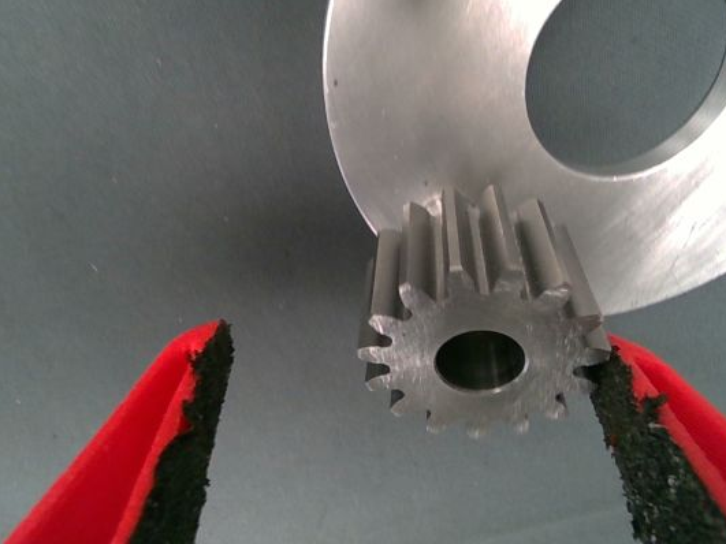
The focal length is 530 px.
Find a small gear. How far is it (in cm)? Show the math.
Position in the image: (483, 325)
Edges: (358, 355), (583, 274)
Size in pixels = sqrt((583 - 358)^2 + (355 - 274)^2) = 239 px
Actual size ≈ 3.9 cm
Distance from the camera = focal length * actual size / size in pixels = 530 * 3.9 / 239 = 8.6 cm
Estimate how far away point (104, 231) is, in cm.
12.9
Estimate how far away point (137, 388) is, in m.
0.075
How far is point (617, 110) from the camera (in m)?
0.124
